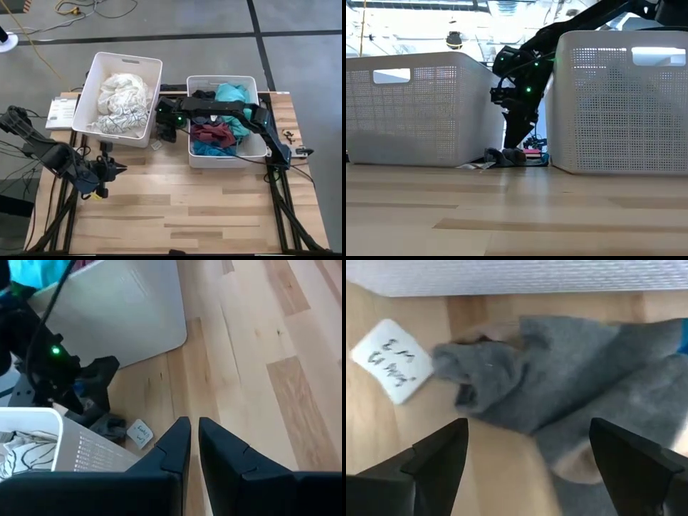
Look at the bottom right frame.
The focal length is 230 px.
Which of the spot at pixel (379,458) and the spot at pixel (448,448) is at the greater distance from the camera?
The spot at pixel (379,458).

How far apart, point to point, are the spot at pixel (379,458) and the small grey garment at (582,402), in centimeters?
12.5 cm.

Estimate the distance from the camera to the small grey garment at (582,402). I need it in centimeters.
13.8 cm.

